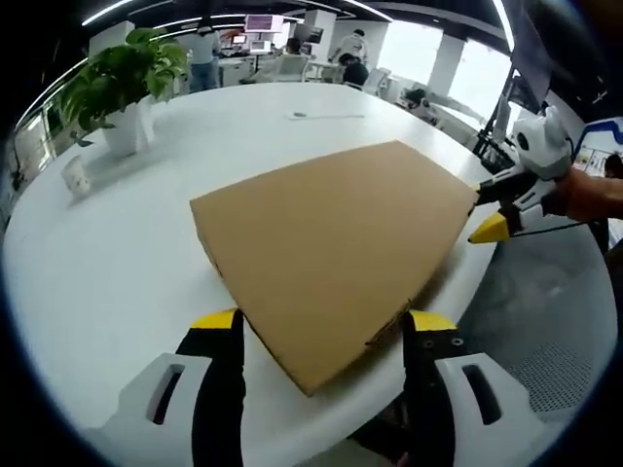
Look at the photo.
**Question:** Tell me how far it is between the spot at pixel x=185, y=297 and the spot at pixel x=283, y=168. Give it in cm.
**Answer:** 16.6

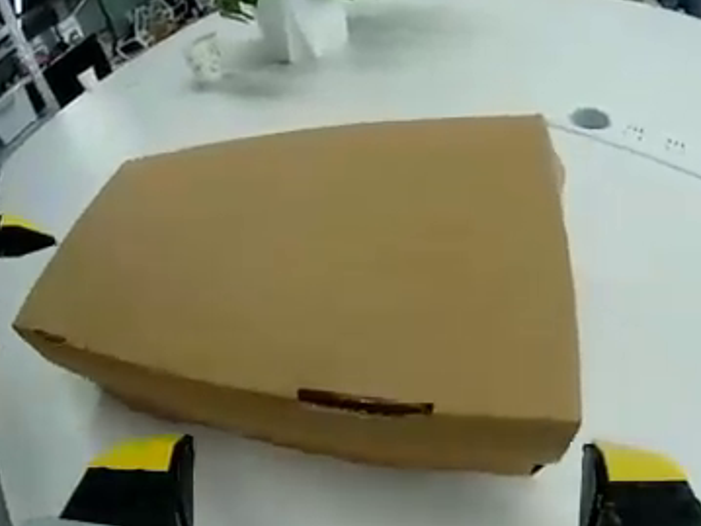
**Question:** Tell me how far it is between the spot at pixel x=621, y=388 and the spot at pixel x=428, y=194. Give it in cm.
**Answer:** 14.0

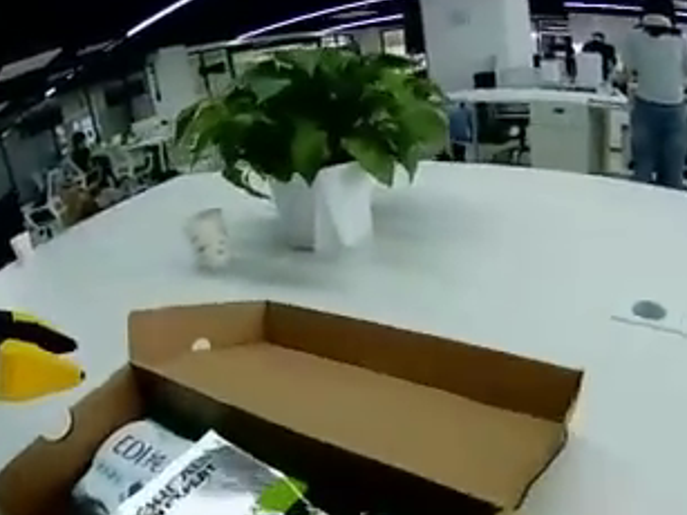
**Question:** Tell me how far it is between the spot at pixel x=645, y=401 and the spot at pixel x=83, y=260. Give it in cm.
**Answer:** 108.9

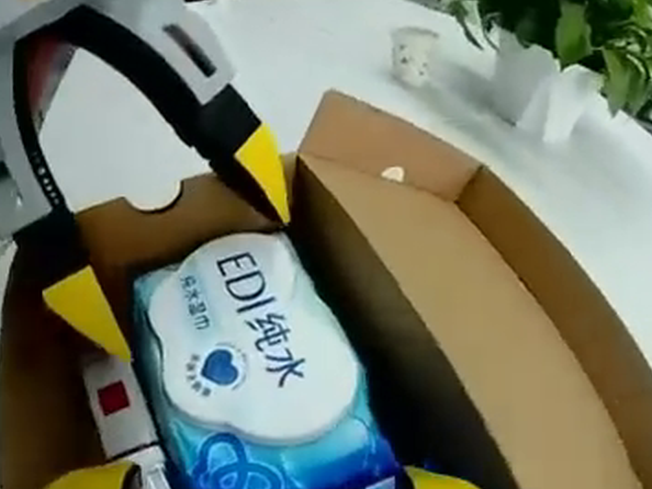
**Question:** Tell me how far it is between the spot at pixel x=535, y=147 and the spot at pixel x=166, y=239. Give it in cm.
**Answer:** 46.1

